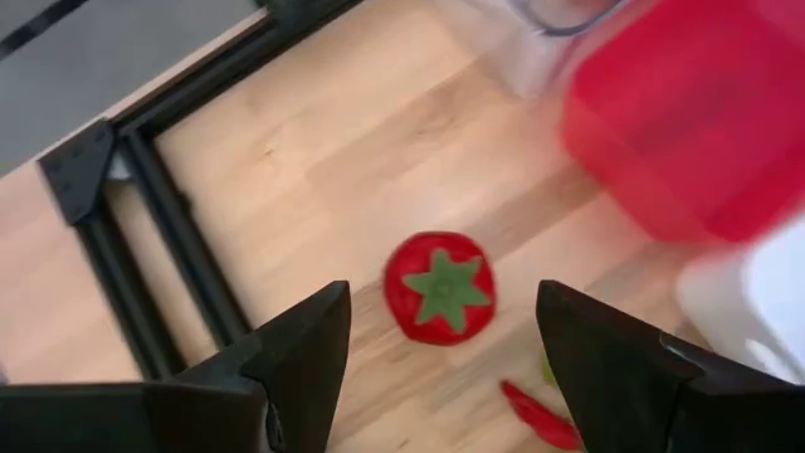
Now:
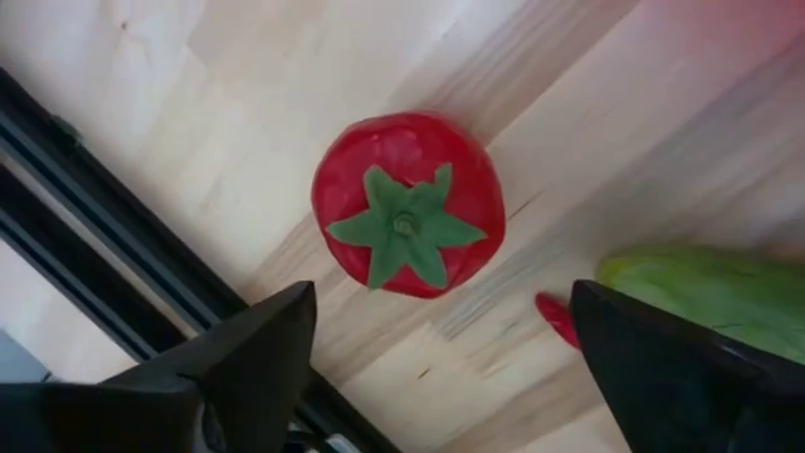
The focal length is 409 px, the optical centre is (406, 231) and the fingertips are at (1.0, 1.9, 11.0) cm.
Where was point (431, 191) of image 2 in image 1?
[468, 268]
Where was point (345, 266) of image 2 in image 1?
[397, 310]
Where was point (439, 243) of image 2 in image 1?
[464, 302]
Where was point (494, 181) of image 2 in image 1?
[493, 281]
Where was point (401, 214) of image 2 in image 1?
[445, 281]
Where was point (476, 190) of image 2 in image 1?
[485, 281]
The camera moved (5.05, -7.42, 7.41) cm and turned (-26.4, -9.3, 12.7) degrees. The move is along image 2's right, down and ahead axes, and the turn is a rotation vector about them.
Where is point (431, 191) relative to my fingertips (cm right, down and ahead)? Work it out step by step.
In image 1: (468, 268)
Lens distortion: small
With the camera's turn undone = (468, 268) rotated by (26.4, 9.3, -12.7) degrees = (531, 45)
Disparity in y = 45 - 191 = -146 px
Pixels from centre = 45 - 231 = -186 px
Depth = (focal length * move down - pixels from centre * move ahead) / disparity = (409 * (-7.42) - (-186) * 7.41) / (-146) = (-3034.78 - (-1378.26)) / (-146) = -1656.52 / (-146) = 11.3 cm
Right of the camera = (x - centre x) * depth / focal length = (431 - 406) * 11.3 / 409 = 0.7 cm
Down from the camera = (y - centre y) * depth / focal length = (191 - 231) * 11.3 / 409 = -1.1 cm
Offset = (right, down, depth) - fingertips = (0.7, -1.1, 11.3) - (1.0, 1.9, 11.0) = (-0.3, -3.0, 0.3) cm
Between the fingers? no
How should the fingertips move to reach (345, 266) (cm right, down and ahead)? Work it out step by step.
In image 1: (397, 310)
Lens distortion: small
With the camera's turn undone = (397, 310) rotated by (26.4, 9.3, -12.7) degrees = (461, 111)
Disparity in y = 111 - 266 = -155 px
Pixels from centre = 111 - 231 = -120 px
Depth = (focal length * move down - pixels from centre * move ahead) / disparity = (409 * (-7.42) - (-120) * 7.41) / (-155) = (-3034.78 - (-889.2)) / (-155) = -2145.58 / (-155) = 13.8 cm
Right of the camera = (x - centre x) * depth / focal length = (345 - 406) * 13.8 / 409 = -2.1 cm
Down from the camera = (y - centre y) * depth / focal length = (266 - 231) * 13.8 / 409 = 1.2 cm
Offset = (right, down, depth) - fingertips = (-2.1, 1.2, 13.8) - (1.0, 1.9, 11.0) = (-3.1, -0.7, 2.8) cm
Between the fingers? no
